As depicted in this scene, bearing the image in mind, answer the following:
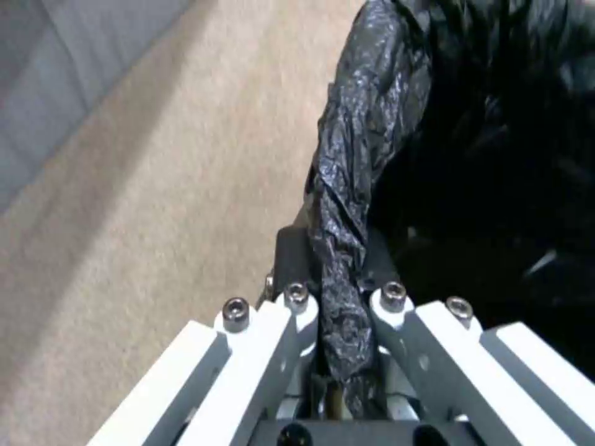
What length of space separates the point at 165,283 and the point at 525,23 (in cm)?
36.2

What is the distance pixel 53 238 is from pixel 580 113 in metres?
0.489

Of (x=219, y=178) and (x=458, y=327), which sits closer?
(x=458, y=327)

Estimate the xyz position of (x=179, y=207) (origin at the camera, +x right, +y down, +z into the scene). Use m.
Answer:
(-0.155, -0.015, 0.392)

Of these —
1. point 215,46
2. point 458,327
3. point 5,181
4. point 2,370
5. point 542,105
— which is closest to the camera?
point 458,327

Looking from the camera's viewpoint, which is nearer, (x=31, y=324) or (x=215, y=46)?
(x=31, y=324)

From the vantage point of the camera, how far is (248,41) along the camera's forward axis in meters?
0.527

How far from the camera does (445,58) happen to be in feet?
0.494

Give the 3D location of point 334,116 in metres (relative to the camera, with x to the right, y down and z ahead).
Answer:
(0.014, -0.031, 0.118)

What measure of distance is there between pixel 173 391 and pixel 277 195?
1.154ft

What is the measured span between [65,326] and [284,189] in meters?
0.280

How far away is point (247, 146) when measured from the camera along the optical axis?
0.442 m

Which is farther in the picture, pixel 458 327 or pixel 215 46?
pixel 215 46

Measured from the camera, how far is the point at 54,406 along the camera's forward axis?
0.969ft

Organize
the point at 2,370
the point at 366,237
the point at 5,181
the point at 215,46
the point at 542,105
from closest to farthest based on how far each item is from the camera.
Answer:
the point at 366,237, the point at 542,105, the point at 2,370, the point at 5,181, the point at 215,46

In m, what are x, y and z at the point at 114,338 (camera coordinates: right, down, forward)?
(-0.199, 0.095, 0.325)

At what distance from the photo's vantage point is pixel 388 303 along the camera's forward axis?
93mm

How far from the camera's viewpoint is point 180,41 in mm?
507

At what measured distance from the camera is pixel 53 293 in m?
0.335

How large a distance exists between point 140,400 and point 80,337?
1.083ft

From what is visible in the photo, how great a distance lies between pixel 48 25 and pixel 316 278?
1.437 feet

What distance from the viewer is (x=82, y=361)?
0.313 metres

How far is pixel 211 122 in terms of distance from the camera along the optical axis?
45.1 centimetres
